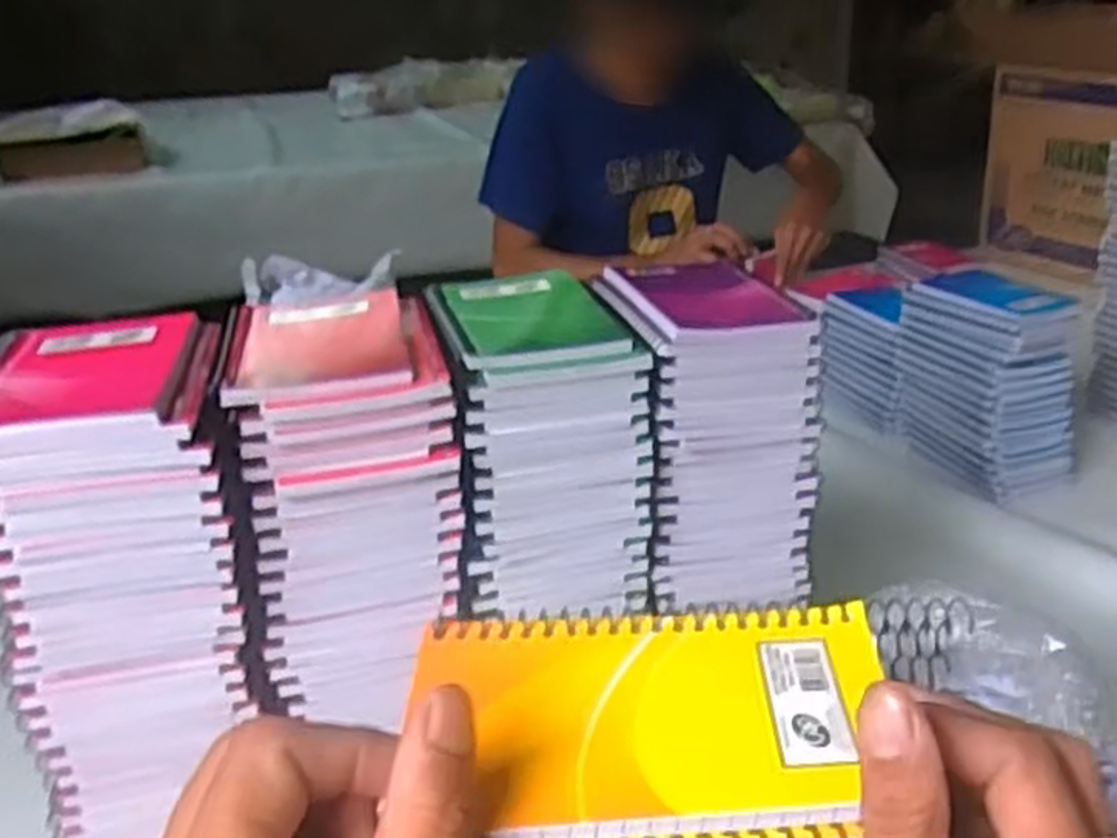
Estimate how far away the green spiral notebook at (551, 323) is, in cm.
55.8
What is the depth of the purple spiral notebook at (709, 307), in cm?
58.2
